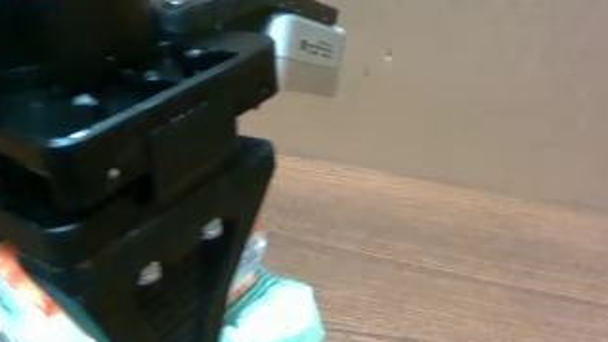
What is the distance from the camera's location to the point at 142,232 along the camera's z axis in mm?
124

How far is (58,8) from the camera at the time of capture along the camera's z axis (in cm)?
11.9

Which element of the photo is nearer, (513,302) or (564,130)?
(513,302)

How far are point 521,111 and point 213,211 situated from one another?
52.1 cm

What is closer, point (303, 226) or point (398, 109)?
point (303, 226)

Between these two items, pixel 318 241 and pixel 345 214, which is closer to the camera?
pixel 318 241

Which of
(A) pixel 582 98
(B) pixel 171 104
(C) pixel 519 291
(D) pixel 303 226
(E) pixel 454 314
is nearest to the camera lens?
(B) pixel 171 104

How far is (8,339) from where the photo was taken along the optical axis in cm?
14.6

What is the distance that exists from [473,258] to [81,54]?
1.442 ft

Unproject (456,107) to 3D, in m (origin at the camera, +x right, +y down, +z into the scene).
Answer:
(0.143, -0.060, 0.613)

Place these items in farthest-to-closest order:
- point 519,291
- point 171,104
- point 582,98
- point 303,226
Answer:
point 582,98 > point 303,226 > point 519,291 > point 171,104

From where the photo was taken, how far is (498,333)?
0.430 m

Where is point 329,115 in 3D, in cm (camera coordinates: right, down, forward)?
(2.4, -5.5, 62.5)

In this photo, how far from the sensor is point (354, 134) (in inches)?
24.86

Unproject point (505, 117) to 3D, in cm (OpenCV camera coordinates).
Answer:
(18.9, -5.1, 61.3)

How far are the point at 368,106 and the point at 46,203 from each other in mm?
522

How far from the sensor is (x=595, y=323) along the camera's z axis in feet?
1.510

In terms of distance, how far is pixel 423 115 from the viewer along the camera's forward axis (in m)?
0.618

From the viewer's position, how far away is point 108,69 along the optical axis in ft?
0.431

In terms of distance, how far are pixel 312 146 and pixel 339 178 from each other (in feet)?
0.165

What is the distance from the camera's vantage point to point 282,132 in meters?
0.637

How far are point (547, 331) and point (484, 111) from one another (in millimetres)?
237

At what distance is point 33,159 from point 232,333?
4.28 inches
